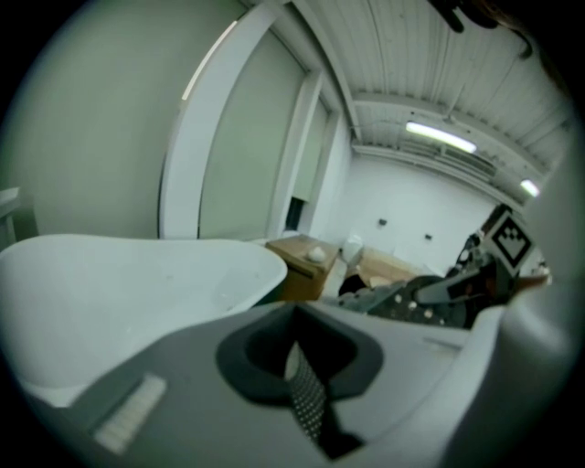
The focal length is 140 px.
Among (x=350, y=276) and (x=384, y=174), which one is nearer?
(x=350, y=276)

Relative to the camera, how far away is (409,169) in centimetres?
241.2

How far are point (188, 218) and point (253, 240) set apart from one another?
2.112ft

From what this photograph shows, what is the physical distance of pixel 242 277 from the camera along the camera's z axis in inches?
33.66

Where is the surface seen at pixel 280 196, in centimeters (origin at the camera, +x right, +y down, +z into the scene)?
(-14.2, -40.4, 137.4)

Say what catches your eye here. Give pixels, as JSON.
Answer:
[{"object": "mat", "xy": [425, 310]}]

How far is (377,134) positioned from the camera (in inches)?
92.36

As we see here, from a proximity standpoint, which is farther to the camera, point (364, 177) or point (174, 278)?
point (364, 177)

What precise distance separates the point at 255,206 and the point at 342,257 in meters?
2.491

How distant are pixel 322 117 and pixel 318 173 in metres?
0.887

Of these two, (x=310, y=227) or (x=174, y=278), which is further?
(x=310, y=227)

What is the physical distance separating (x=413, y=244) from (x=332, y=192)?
220.9cm

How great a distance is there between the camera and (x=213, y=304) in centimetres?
69.4

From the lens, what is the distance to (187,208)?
0.669 meters

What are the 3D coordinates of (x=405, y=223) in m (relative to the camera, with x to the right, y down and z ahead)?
(2.494, -0.268, 2.593)

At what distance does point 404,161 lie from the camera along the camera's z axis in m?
2.444

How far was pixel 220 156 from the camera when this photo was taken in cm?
75.7

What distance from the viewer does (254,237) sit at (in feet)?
4.265
